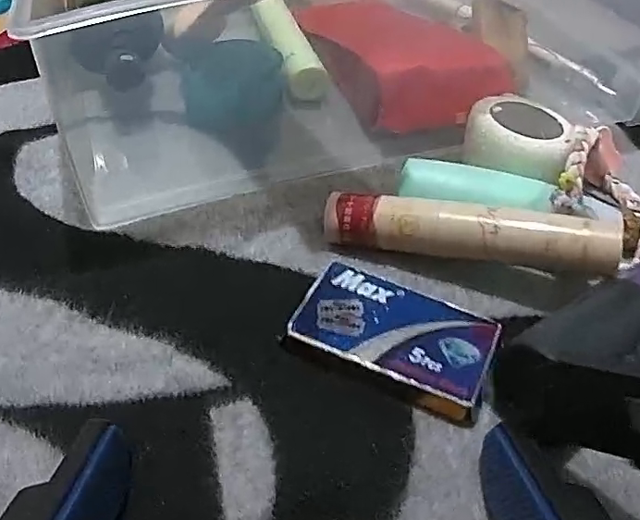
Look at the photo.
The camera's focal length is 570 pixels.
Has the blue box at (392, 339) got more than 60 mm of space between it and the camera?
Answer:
yep
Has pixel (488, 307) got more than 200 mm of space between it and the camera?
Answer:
nope
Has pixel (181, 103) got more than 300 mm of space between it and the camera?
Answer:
nope
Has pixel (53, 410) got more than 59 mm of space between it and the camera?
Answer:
yep
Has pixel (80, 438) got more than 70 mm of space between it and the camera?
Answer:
yep
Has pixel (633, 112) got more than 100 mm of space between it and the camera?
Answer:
yep
